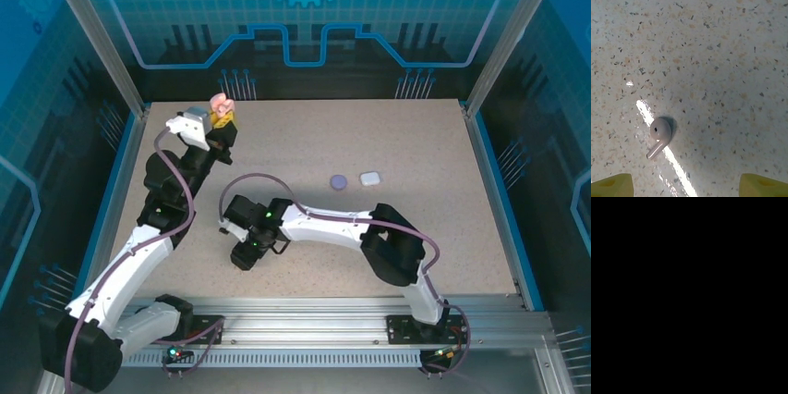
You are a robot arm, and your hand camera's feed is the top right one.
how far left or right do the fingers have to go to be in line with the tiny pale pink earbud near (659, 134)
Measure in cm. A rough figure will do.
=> 2 cm to the left
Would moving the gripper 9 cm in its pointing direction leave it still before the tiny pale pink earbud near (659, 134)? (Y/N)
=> N
